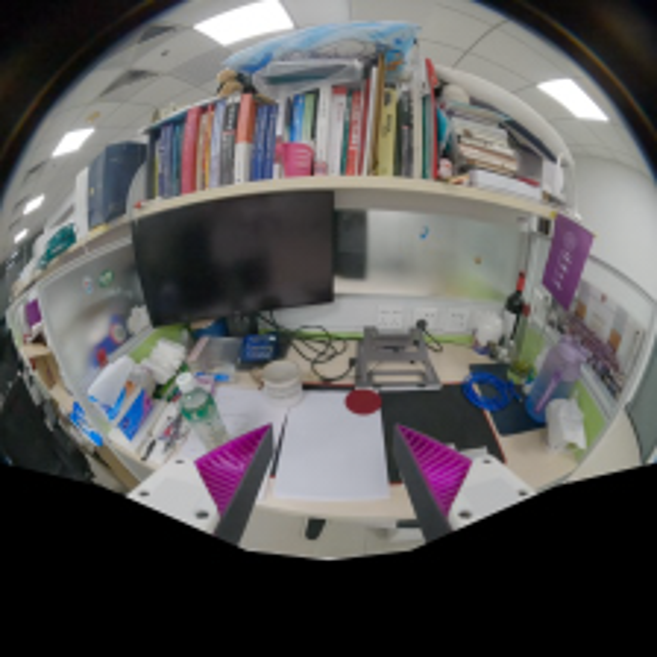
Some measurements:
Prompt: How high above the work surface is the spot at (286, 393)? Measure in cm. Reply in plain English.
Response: Relative to the work surface, the height of the spot at (286, 393) is 5.1 centimeters.

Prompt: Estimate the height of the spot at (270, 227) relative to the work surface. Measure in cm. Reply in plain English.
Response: The spot at (270, 227) is 38.0 centimeters above the work surface.

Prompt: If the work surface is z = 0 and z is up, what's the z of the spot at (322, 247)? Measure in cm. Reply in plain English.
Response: The spot at (322, 247) is 31.4 centimeters above the work surface.

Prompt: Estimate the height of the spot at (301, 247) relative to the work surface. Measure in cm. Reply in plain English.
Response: Relative to the work surface, the height of the spot at (301, 247) is 31.8 centimeters.

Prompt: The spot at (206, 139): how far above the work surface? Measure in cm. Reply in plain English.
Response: The spot at (206, 139) is 64.0 centimeters above the work surface.

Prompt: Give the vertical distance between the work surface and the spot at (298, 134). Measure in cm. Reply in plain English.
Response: Measured up from the work surface, the spot at (298, 134) is at 60.2 centimeters.

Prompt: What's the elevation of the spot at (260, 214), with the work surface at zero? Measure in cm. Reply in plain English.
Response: Relative to the work surface, the height of the spot at (260, 214) is 41.6 centimeters.

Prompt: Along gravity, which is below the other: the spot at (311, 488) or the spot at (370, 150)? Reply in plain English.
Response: The one that's lower is the spot at (311, 488).

